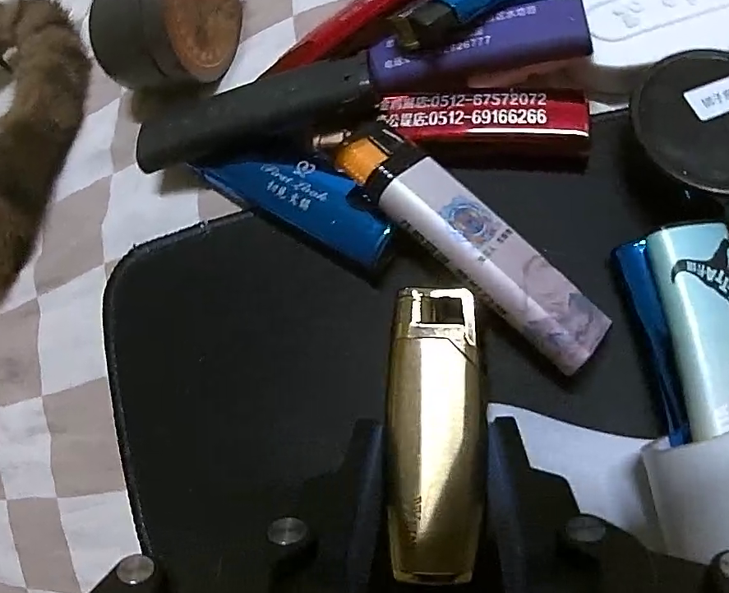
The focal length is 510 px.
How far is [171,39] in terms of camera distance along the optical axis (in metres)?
0.133

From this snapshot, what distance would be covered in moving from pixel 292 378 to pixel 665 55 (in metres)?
0.136

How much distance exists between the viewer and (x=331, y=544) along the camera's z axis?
3.03 inches

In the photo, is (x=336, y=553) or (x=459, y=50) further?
(x=459, y=50)

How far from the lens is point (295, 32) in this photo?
0.163 meters

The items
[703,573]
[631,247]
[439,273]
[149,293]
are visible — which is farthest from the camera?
[149,293]

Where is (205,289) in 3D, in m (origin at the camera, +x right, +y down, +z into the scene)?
(-0.047, -0.002, 0.145)

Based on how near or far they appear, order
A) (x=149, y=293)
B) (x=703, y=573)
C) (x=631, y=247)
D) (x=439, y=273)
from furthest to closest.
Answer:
(x=149, y=293)
(x=439, y=273)
(x=631, y=247)
(x=703, y=573)

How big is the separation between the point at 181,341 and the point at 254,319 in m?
0.026

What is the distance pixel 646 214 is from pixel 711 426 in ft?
0.194

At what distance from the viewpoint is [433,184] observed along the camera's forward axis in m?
0.114

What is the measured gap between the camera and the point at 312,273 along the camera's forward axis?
13.7cm

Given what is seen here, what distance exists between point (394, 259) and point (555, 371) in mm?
50

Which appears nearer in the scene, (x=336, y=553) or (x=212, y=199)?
(x=336, y=553)

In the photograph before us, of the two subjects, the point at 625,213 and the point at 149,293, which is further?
the point at 149,293

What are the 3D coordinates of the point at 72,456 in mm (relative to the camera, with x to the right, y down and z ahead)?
(-104, 54, 149)

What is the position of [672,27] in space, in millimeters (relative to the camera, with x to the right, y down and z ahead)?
(84, -78, 109)

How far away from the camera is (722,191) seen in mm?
91

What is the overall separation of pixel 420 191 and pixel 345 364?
48mm

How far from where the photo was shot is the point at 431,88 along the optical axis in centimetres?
13.5

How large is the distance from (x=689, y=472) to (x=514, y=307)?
0.171ft

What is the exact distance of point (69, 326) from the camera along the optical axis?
0.520ft

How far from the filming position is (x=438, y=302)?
0.380 feet
